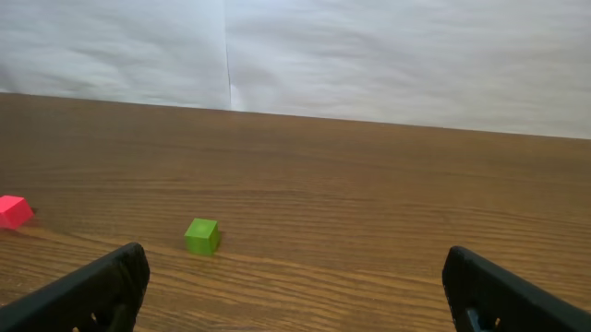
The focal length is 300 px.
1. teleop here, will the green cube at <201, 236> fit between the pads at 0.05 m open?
Yes.
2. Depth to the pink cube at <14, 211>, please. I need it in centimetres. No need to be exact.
34 cm.
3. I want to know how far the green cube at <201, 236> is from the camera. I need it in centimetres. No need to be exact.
30 cm.
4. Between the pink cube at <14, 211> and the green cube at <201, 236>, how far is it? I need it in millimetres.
232 mm.
